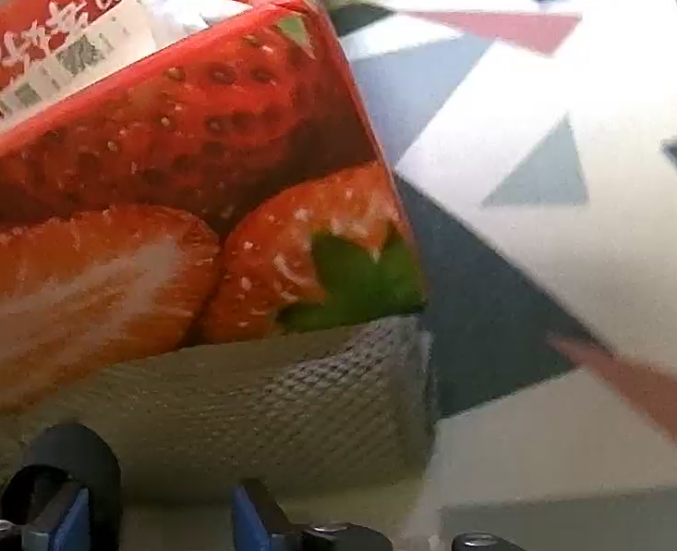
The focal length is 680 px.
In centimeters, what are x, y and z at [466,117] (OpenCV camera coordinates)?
(6.7, -7.8, 33.9)

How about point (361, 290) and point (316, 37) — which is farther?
point (361, 290)

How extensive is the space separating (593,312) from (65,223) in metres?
0.182

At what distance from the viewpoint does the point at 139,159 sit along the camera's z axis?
20.0cm

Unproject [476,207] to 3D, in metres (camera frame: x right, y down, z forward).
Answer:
(0.060, -0.029, 0.292)

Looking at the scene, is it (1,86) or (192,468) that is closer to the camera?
(192,468)

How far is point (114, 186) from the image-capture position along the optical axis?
204 millimetres

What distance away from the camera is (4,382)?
0.823 ft

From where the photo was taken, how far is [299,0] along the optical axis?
0.177 meters

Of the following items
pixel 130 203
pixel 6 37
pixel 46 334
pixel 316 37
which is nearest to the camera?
pixel 316 37

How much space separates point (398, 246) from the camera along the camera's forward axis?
0.787 ft

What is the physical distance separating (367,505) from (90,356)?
0.389 feet

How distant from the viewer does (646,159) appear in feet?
0.905

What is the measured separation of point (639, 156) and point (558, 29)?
0.419 feet

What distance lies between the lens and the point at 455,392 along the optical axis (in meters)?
0.231

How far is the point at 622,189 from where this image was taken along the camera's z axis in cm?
26.8

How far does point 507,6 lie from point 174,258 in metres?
0.297

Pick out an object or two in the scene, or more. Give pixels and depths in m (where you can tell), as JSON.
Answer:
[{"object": "knit cloth", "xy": [236, 416], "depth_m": 0.211}, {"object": "mask", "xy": [79, 471]}, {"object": "box", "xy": [99, 240], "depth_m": 0.217}]
